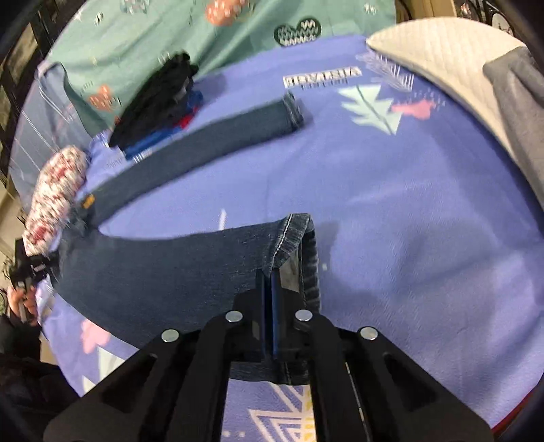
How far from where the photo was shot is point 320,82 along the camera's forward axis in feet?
1.14

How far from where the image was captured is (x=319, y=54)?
38.7 cm

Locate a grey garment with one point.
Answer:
(517, 102)

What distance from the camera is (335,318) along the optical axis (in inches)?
5.19

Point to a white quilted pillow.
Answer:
(442, 58)

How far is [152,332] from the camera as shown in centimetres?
16.6

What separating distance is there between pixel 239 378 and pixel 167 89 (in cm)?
48.7

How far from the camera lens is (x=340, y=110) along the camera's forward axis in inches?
11.30

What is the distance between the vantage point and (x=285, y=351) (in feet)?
0.21

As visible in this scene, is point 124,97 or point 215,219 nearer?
point 215,219

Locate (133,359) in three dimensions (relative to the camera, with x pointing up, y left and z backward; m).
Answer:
(-0.049, 0.048, -0.050)

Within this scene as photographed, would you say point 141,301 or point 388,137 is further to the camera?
point 388,137

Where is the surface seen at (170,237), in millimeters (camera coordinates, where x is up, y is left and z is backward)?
(-19, 126, -245)

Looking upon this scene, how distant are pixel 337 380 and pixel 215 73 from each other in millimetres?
675

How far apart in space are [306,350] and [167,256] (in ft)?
0.68

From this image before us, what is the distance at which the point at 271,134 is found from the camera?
11.39 inches

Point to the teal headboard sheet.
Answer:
(170, 34)

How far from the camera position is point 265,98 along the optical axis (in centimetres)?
37.1

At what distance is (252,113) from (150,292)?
323 millimetres

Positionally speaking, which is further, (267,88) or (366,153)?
(267,88)
